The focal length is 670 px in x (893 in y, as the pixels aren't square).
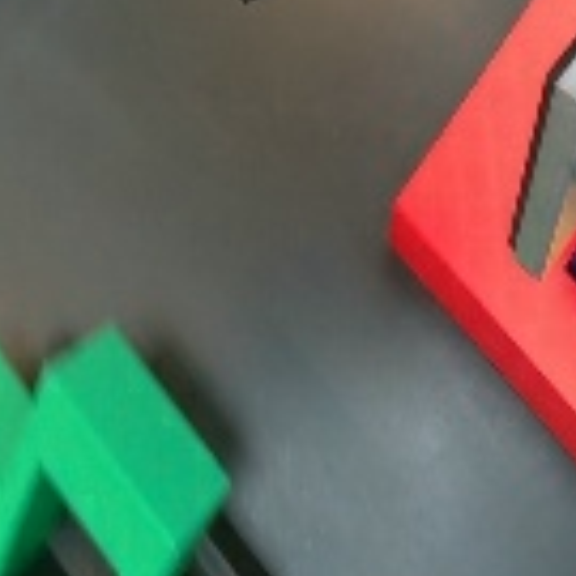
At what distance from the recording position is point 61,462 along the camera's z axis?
230mm

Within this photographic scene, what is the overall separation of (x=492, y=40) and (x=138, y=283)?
195mm

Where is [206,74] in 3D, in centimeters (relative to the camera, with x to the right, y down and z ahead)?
(-4.0, -8.0, 33.0)

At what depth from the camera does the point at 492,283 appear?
0.254 m

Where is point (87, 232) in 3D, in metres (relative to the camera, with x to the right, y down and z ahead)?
(-0.094, -0.020, 0.325)

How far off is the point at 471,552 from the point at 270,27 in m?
0.210

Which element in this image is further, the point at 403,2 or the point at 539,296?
the point at 403,2

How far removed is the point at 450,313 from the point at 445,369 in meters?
0.019

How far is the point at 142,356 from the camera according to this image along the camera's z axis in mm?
317

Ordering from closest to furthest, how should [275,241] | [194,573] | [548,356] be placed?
[548,356] → [194,573] → [275,241]

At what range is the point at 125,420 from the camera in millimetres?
228

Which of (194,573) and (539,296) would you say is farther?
(194,573)

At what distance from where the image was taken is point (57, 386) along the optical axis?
0.727 feet

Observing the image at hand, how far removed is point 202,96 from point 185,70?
14 mm

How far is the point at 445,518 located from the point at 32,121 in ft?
0.794

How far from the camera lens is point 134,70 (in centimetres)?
33.4

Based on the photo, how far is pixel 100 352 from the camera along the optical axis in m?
0.237

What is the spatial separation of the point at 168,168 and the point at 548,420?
0.197 meters

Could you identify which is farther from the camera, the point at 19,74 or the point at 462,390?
the point at 19,74

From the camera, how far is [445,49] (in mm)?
323

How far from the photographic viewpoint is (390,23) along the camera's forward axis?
1.072 feet

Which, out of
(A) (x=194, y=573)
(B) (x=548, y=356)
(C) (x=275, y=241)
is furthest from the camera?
(C) (x=275, y=241)

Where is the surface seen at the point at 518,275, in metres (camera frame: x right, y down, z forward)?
(0.090, -0.004, 0.254)
